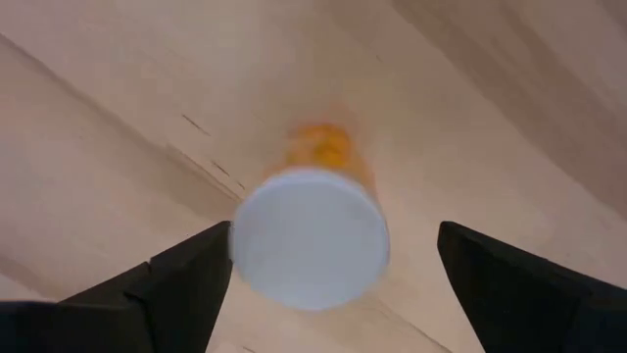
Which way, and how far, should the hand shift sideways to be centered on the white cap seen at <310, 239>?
From here, 11 millimeters left.
